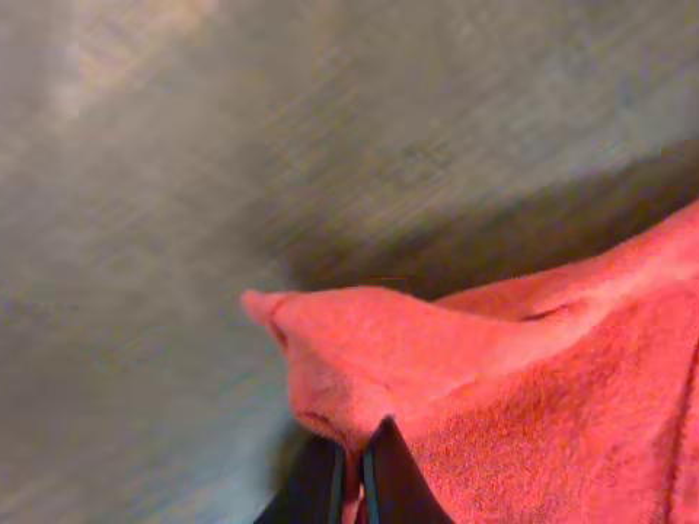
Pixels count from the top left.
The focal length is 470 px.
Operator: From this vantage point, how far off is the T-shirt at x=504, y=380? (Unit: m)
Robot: 0.10 metres.
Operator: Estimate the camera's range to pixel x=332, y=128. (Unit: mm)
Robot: 97 millimetres.
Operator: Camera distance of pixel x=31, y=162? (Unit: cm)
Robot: 11 centimetres.
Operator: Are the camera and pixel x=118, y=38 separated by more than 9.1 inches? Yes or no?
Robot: No.
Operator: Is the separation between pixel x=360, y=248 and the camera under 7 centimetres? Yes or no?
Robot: No.
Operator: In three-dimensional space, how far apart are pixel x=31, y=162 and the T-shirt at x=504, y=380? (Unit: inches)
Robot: 4 inches.
